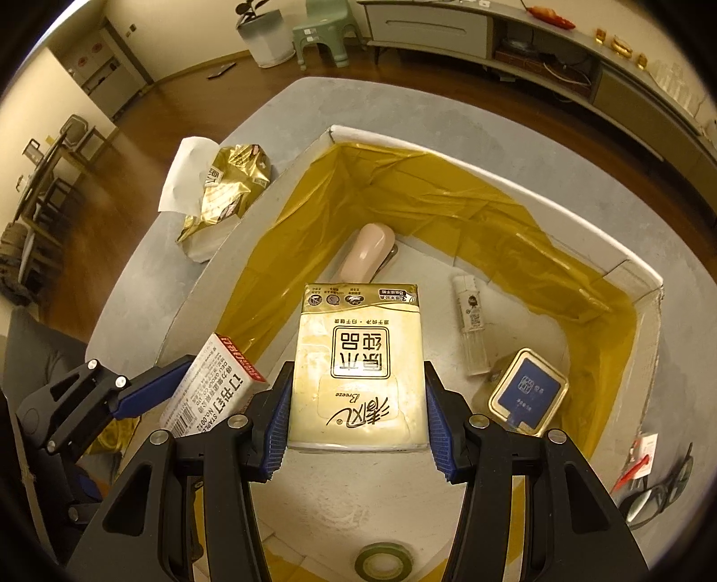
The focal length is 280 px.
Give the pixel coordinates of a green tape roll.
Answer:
(383, 561)

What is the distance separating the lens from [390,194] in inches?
7.24

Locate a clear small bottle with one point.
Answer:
(470, 327)

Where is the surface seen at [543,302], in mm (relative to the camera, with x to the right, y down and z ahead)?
(144, 5, 175)

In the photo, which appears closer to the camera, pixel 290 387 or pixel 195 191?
pixel 290 387

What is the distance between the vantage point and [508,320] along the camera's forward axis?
0.662 feet

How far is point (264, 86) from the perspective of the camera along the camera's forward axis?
1.345 metres

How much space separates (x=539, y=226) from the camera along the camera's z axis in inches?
4.73

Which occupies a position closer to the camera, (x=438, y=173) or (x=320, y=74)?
(x=438, y=173)

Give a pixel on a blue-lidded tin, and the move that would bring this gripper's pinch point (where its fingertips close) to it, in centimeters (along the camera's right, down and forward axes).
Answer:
(524, 389), offset (10.4, 2.1, 1.2)

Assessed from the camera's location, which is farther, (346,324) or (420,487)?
(420,487)

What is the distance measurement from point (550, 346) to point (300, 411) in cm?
20.3

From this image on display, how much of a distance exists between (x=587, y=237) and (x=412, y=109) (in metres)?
0.316

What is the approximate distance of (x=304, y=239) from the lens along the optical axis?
0.626 ft

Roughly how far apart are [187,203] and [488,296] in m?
0.287

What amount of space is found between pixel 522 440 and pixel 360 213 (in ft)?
0.665

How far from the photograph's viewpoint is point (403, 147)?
0.134 meters

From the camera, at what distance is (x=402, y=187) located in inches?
6.59

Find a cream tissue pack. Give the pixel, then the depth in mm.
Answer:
(359, 367), 103 mm

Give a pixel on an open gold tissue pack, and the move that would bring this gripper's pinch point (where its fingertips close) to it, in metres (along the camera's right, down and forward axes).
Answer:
[219,188], offset (-0.142, -0.150, 0.120)

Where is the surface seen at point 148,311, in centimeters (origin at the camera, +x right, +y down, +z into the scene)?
(-27.8, 2.1, 29.7)

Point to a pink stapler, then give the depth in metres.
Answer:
(367,251), 0.210 metres

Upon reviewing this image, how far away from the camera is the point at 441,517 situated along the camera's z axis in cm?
16.1
